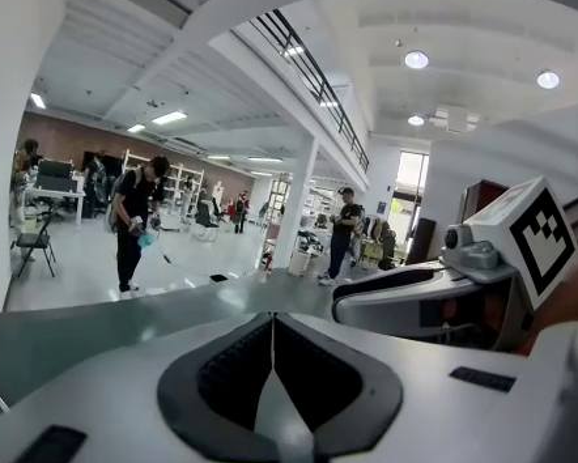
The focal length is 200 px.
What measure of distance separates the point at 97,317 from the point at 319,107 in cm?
382.1

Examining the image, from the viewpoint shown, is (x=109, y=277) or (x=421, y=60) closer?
(x=109, y=277)

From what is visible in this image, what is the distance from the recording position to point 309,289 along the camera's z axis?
2.917 m

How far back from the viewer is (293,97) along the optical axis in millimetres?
2422

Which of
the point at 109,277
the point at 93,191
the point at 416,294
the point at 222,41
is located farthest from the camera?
the point at 93,191

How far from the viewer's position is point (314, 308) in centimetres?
235.6

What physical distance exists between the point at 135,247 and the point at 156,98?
3001mm

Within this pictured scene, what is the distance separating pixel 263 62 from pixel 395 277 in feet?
8.418

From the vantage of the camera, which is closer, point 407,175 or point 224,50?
point 224,50

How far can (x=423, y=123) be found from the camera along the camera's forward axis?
6.032 m

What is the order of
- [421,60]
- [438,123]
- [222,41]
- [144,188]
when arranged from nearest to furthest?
[222,41] → [144,188] → [421,60] → [438,123]

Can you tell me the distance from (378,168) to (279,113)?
6074mm

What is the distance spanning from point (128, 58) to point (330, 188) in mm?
6581

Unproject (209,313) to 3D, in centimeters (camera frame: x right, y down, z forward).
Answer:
(-72.2, 77.2, 169.3)

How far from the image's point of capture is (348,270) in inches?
177.57

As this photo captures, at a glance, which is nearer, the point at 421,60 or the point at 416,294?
the point at 416,294

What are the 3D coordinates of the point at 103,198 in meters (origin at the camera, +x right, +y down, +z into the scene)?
(-4.827, -0.809, 3.881)

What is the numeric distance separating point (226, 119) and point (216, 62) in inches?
91.67

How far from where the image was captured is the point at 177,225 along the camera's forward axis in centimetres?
507.2

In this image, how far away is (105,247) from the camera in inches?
103.89

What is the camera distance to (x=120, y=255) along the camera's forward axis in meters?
1.692

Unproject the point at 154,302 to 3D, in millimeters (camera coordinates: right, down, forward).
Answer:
(-1202, 672, 1527)

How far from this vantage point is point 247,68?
5.450 feet
